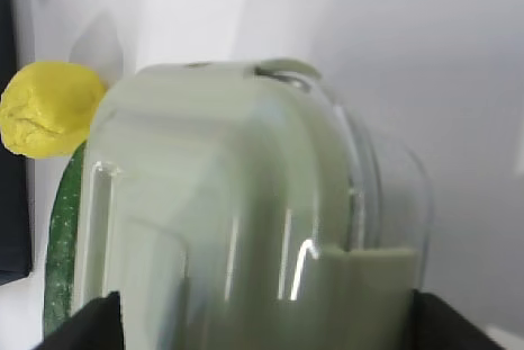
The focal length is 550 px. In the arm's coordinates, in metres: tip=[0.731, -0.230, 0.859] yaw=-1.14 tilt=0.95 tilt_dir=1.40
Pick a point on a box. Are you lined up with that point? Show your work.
Box: at (251, 289)
Going straight down, the gripper lands at: (258, 327)
Error right in the picture ≈ 0.012 m
Error up in the picture ≈ 0.010 m
Picture right, in the arm's axes = (cos(yaw), sin(yaw)) = (cos(-1.14), sin(-1.14)) = (0.418, -0.909)
Picture up, in the arm's axes = (-sin(yaw), cos(yaw)) = (0.909, 0.418)
Move = error right · picture right + error up · picture up = 0.012 · (0.418, -0.909) + 0.010 · (0.909, 0.418) = (0.014, -0.007) m
New position = tip + move = (0.731, -0.230) + (0.014, -0.007) = (0.745, -0.237) m
Distance to move = √(0.014² + (-0.007)²) = 0.016 m
Lined up (within 0.02 m)? 0.016 < 0.02, so yes
